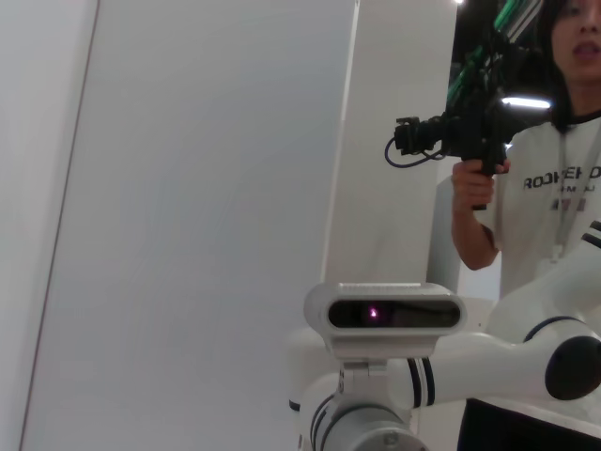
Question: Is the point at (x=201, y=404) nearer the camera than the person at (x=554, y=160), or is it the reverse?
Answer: It looks like the point at (x=201, y=404) is nearer.

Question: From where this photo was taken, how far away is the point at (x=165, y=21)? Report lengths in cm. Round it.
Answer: 83 centimetres or so.

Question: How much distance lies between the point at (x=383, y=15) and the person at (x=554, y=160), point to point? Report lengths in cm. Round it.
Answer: Close to 107 centimetres.

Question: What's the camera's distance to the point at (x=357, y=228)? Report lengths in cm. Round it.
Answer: Approximately 192 centimetres.

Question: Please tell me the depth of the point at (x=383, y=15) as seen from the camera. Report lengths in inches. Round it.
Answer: Its depth is about 75 inches.

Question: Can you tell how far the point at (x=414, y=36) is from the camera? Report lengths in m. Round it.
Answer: About 1.92 metres.

